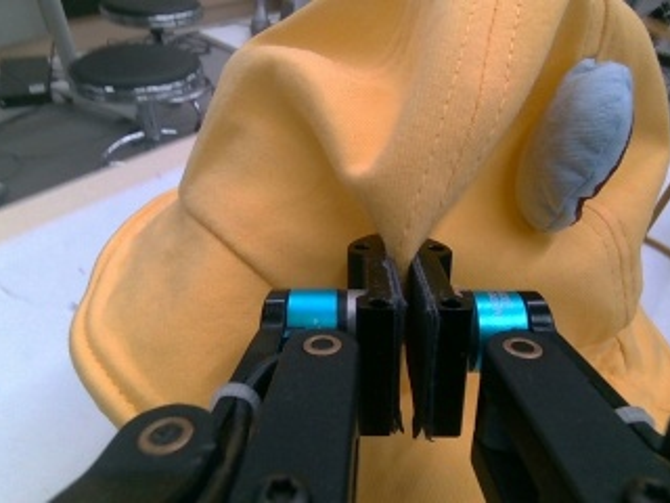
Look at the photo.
Query: Which is farther out, the fabric at (411, 116) or point (555, 369)?
Result: The fabric at (411, 116).
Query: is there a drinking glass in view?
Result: No, there's no drinking glass in view.
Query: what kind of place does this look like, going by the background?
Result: It looks like an indoor workspace or lab with round stools behind a table.
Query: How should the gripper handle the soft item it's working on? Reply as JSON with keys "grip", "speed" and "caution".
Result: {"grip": "light pinch on a fold", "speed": "slow", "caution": "avoid pulling hard on the seams"}
Query: Estimate how far from the lens point (380, 55) is. Round it.
Result: ~6 in.
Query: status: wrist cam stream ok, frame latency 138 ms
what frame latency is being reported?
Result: 138 ms
Query: Does point (595, 221) appear deeper in the image than point (463, 122)? Return a boolean.
Result: True
